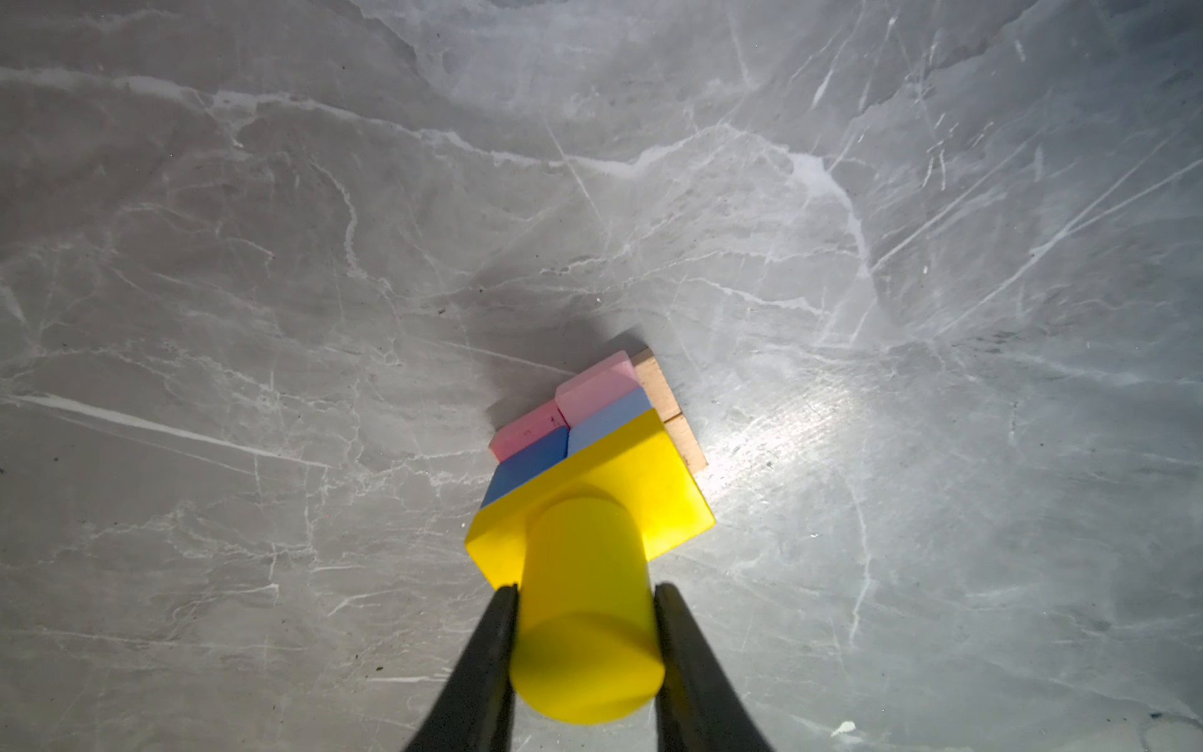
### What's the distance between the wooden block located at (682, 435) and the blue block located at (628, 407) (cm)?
4.3

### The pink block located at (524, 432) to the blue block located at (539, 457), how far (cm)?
1.7

